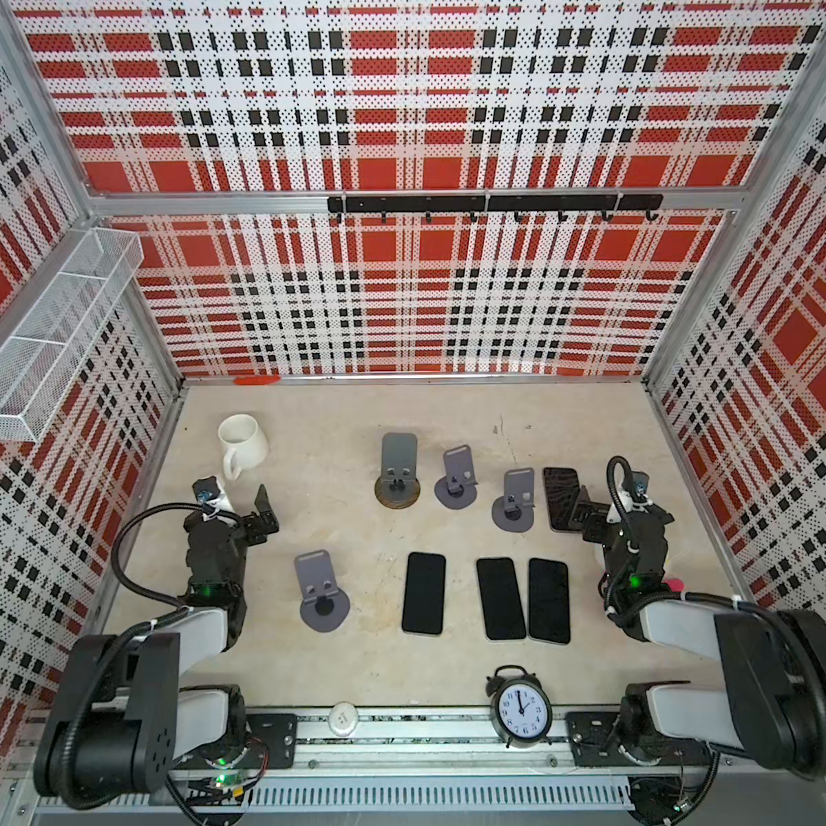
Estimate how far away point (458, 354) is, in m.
1.26
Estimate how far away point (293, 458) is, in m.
1.10
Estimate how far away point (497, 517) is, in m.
0.99
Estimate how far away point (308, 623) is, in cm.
85.9
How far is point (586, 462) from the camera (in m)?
1.08
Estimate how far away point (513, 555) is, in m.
0.95
